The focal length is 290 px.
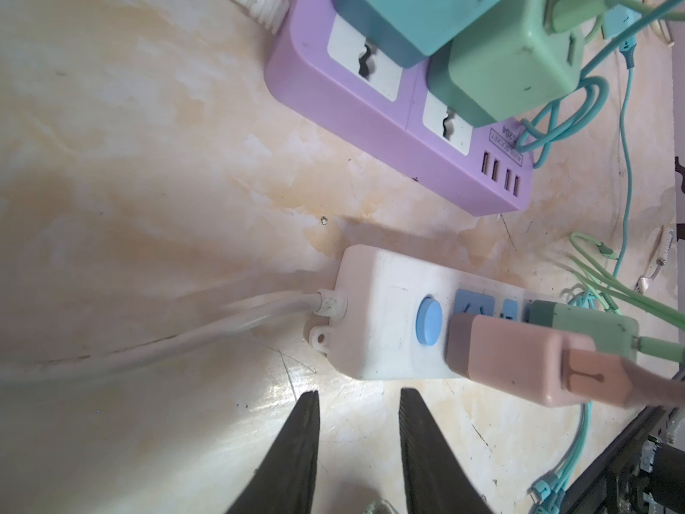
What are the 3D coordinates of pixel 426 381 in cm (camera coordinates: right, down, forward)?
(5.1, 6.9, 17.2)

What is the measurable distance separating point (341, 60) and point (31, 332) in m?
0.13

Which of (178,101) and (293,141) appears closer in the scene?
(178,101)

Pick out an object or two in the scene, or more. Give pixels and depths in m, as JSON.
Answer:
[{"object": "pink plug", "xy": [507, 356], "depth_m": 0.109}, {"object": "purple power strip", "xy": [386, 120], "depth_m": 0.117}, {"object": "white power strip", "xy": [386, 320], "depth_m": 0.118}, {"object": "table", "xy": [120, 178], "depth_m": 0.099}, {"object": "blue switch", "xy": [429, 320], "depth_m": 0.127}]

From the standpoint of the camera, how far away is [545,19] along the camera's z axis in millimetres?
90

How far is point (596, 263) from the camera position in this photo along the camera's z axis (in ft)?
0.96

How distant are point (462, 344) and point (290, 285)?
8.0 centimetres

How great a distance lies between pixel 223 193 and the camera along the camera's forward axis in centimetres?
11.5

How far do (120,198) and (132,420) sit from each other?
0.07m

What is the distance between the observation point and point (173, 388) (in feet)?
0.36

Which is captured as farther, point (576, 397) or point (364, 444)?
point (364, 444)

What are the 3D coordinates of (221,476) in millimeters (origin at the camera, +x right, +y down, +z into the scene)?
(-47, 79, 118)

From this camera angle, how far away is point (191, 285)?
11.1cm

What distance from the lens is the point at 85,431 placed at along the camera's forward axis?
9.8 cm

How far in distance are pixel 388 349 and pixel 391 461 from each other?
0.08 metres

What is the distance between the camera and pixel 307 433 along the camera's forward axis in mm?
78

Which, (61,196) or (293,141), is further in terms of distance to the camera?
(293,141)

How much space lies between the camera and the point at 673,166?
45.2 centimetres
